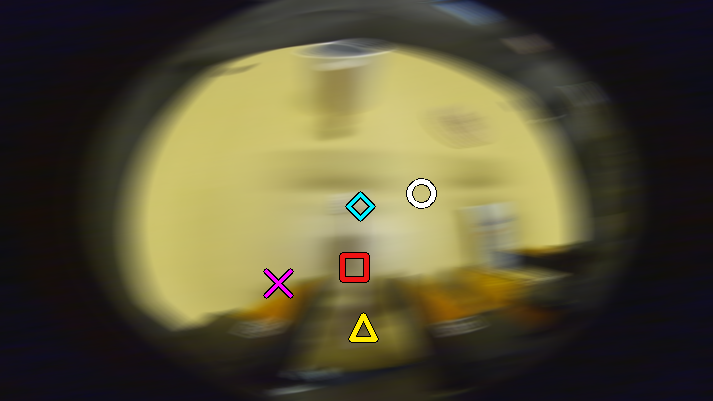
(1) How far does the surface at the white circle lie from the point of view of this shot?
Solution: 181 mm
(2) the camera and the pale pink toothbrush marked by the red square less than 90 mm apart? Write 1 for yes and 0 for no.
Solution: 0
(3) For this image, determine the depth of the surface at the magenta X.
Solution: 142 mm
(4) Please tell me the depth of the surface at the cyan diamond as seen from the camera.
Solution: 171 mm
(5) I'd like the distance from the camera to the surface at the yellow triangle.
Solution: 139 mm
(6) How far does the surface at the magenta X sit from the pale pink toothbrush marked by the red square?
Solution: 76 mm
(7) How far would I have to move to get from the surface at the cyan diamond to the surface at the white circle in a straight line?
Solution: 69 mm
